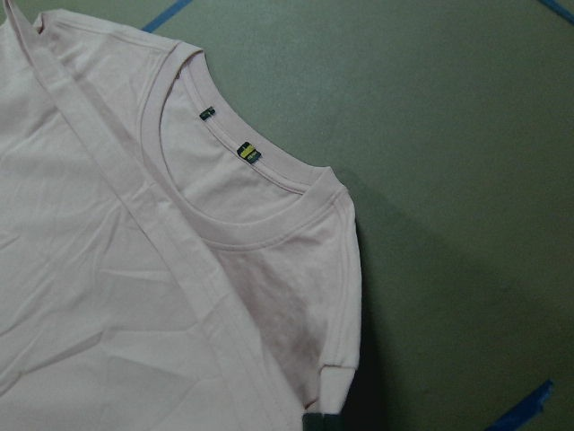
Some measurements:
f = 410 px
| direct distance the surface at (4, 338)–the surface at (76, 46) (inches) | 10 |
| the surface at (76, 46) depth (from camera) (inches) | 15 |
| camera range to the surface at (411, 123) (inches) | 12 |
